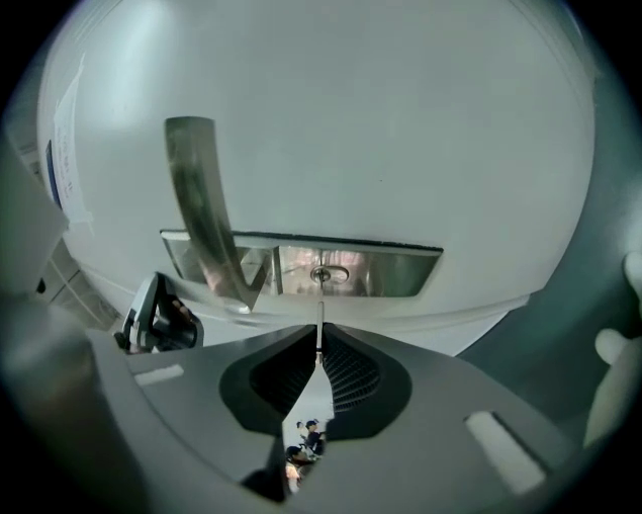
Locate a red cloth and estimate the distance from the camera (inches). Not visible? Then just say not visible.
not visible
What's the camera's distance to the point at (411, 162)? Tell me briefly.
3.9 in or so.
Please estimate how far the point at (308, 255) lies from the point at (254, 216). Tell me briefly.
About 2.5 in apart.
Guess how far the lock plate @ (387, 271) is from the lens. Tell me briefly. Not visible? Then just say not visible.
6.2 in, roughly.
